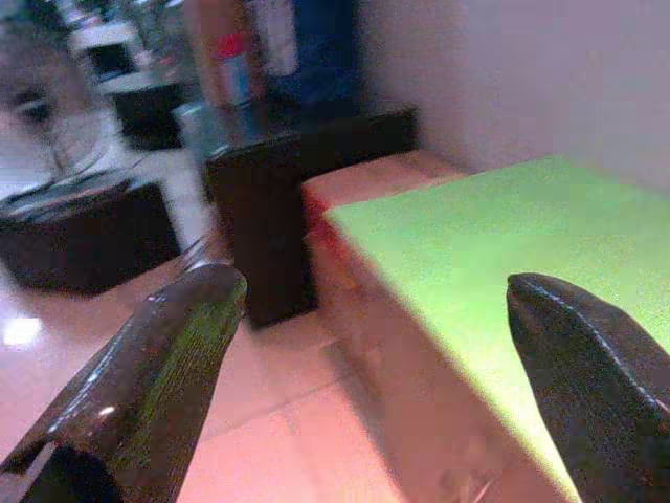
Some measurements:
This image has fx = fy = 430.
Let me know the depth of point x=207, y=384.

3.3 inches

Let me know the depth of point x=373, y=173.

36.8 inches

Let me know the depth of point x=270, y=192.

36.7 inches

